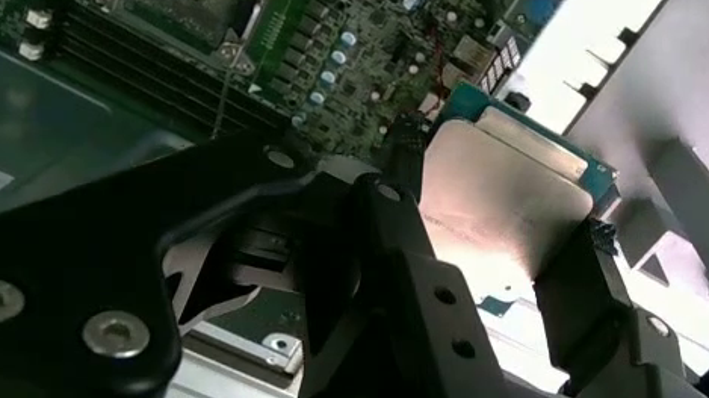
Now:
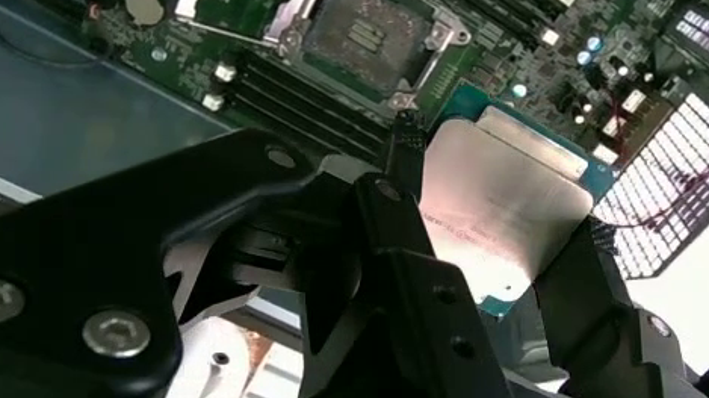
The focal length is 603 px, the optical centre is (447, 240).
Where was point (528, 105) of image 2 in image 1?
[363, 55]
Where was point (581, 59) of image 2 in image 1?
[407, 4]
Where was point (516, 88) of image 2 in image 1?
[344, 36]
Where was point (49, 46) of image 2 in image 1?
out of view
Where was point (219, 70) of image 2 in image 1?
[30, 16]
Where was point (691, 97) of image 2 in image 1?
[510, 39]
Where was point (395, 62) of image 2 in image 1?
[219, 10]
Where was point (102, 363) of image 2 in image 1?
on the gripper
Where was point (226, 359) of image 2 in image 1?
hidden
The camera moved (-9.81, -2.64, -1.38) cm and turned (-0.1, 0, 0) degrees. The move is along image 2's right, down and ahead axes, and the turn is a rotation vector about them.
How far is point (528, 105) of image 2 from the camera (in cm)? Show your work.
Match in image 1: (363, 55)
Lens distortion: small
Without the rotation = (363, 55) rotated by (0.1, 0, 0) degrees = (363, 54)
Disparity in x = 363 − 528 = -165 px
Pixels from centre = 363 − 447 = -84 px
Depth = (focal length × move right − pixels from centre × move ahead) ÷ disparity = (603 × (-9.81) − (-84) × (-1.38)) ÷ (-165) = (-5915.43 − 115.92) ÷ (-165) = -6031.35 ÷ (-165) = 36.6 cm
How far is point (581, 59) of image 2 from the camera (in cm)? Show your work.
Match in image 1: (407, 4)
Lens distortion: small
Without the rotation = (407, 4) rotated by (0.1, 0, 0) degrees = (407, 3)
Disparity in x = 407 − 581 = -174 px
Pixels from centre = 407 − 447 = -40 px
Depth = (focal length × move right − pixels from centre × move ahead) ÷ disparity = (603 × (-9.81) − (-40) × (-1.38)) ÷ (-174) = (-5915.43 − 55.2) ÷ (-174) = -5970.63 ÷ (-174) = 34.3 cm
